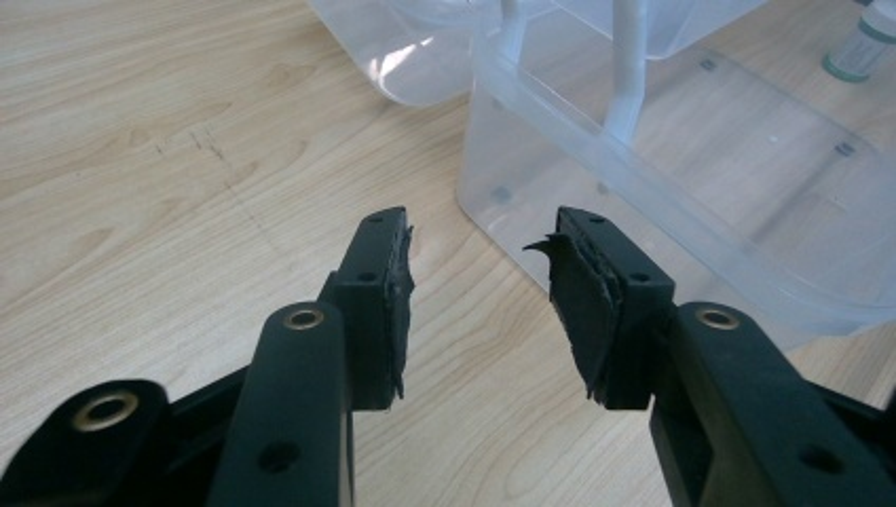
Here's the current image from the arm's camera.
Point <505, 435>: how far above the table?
0.0 cm
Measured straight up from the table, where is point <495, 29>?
10.4 cm
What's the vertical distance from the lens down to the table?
21.0 cm
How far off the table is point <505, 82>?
9.7 cm
